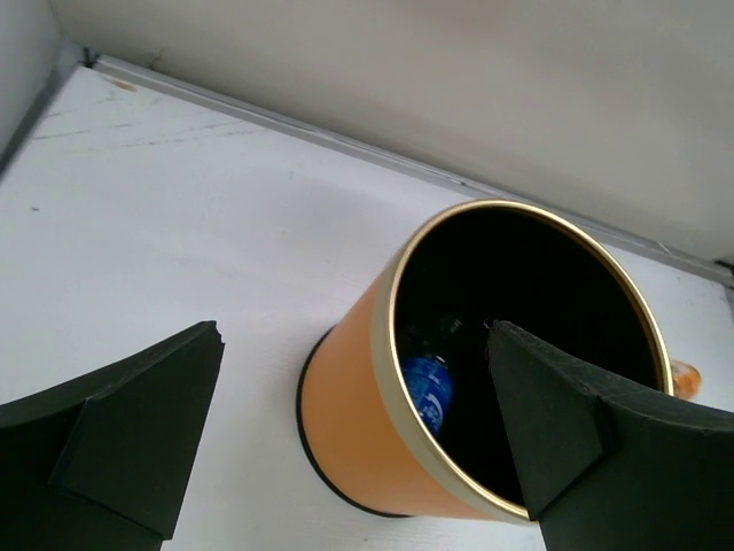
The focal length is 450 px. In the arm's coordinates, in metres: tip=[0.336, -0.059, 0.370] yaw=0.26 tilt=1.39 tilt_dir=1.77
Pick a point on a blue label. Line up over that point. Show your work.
Blue label: pixel (427, 375)
Where the gripper would land: (248, 456)
Error right in the image ≈ 0.145 m
Error up in the image ≈ 0.064 m
Image right, in the arm's axes = (cos(yaw), sin(yaw)) = (cos(0.26), sin(0.26)) = (0.966, 0.257)
Image up, in the arm's axes = (-sin(yaw), cos(yaw)) = (-0.257, 0.966)
Move = error right · image right + error up · image up = 0.145 · (0.966, 0.257) + 0.064 · (-0.257, 0.966) = (0.124, 0.099) m
New position = tip + move = (0.336, -0.059) + (0.124, 0.099) = (0.460, 0.040) m
Distance to move = √(0.124² + 0.099²) = 0.159 m
Already lined up (within 0.02 m)? 0.159 ≥ 0.02, so no
